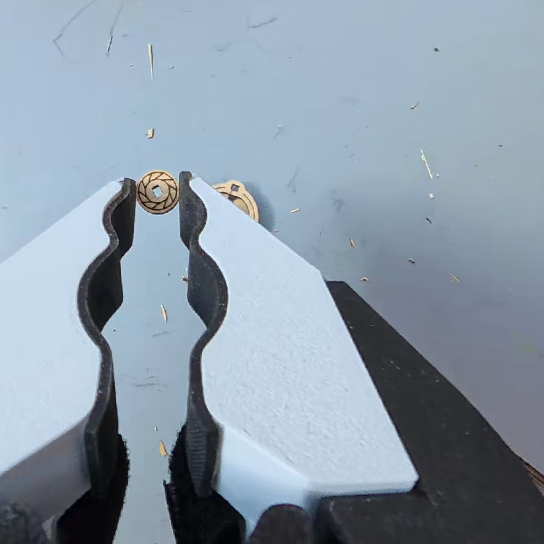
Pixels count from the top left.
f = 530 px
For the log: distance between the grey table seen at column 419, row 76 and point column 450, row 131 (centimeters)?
~2.7 cm.
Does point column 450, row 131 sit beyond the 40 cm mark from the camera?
No.
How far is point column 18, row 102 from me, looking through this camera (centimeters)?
~23.2 cm.
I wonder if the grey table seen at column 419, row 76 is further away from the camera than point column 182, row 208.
Yes.
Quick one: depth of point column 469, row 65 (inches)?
~9.4 in.
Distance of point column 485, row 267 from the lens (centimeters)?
~23.3 cm.
